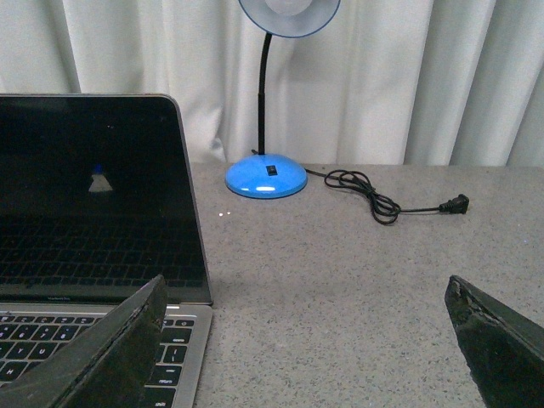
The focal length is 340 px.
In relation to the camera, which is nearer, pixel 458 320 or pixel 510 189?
pixel 458 320

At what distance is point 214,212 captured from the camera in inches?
19.95

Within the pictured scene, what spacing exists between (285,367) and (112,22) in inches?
22.77

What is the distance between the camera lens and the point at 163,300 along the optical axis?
0.10m

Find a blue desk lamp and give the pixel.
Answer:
[268,174]

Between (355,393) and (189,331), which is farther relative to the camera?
(189,331)

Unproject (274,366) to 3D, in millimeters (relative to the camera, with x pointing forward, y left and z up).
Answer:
(288, -3, -136)

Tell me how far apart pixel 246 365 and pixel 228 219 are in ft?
0.78

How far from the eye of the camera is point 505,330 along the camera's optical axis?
0.08 m

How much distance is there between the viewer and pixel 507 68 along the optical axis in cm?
57.7

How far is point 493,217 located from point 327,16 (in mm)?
367

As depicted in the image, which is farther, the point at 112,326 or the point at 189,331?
the point at 189,331

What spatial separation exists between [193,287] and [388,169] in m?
0.46

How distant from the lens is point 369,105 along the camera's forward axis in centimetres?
60.5

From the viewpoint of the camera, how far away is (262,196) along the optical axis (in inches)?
21.23

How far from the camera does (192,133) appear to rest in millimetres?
632

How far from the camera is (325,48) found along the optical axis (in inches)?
22.08

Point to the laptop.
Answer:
(94, 195)

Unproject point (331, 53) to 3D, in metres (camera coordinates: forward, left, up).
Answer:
(0.566, -0.101, 0.260)
